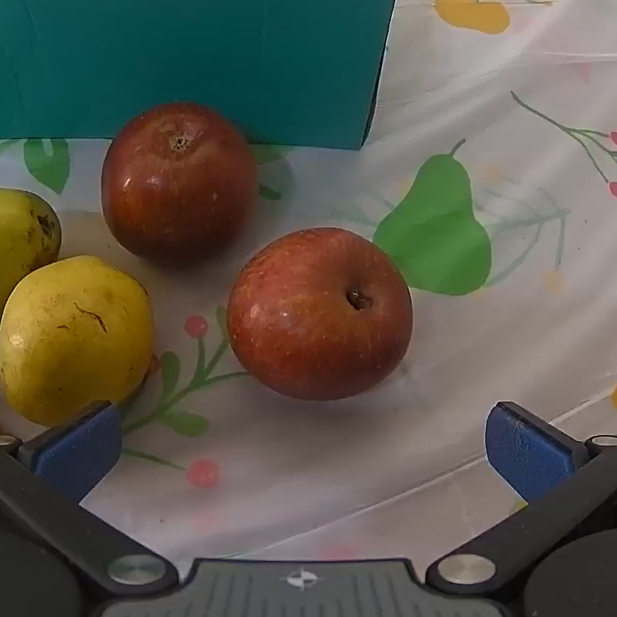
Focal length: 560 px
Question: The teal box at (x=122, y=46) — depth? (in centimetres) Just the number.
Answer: 22.7

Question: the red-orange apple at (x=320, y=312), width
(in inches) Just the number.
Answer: 2.7

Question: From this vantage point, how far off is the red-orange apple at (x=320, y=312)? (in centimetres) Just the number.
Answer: 18.5

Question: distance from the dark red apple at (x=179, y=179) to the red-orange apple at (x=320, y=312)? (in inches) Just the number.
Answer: 3.0

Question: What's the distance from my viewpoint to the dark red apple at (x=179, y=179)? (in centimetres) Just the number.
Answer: 21.0

